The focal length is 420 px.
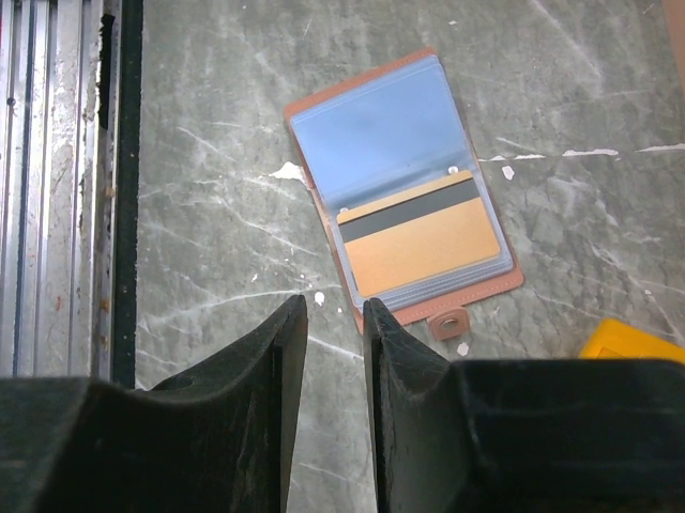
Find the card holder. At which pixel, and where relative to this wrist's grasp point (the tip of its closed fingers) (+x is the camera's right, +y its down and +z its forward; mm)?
(396, 182), offset (31, -61, 111)

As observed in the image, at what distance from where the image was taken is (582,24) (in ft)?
0.845

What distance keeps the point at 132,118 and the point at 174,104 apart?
3.7 cm

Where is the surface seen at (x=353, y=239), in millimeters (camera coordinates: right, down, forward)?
(2, -8, 257)

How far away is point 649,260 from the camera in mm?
242

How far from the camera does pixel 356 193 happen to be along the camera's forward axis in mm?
263

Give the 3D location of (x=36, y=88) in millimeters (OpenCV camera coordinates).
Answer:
(-243, -128, 323)

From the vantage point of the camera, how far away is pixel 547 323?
24.9 centimetres

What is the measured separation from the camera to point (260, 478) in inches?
3.02

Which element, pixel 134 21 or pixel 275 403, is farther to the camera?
pixel 134 21

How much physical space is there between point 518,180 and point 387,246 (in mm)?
91

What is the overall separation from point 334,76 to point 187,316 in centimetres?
19.2

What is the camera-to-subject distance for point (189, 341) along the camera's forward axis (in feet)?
0.940

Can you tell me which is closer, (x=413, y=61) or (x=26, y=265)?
(x=413, y=61)

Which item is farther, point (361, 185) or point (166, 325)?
point (166, 325)

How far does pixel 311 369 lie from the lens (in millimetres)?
271

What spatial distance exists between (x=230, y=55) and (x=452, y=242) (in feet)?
0.671

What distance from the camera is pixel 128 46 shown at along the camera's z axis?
1.039ft
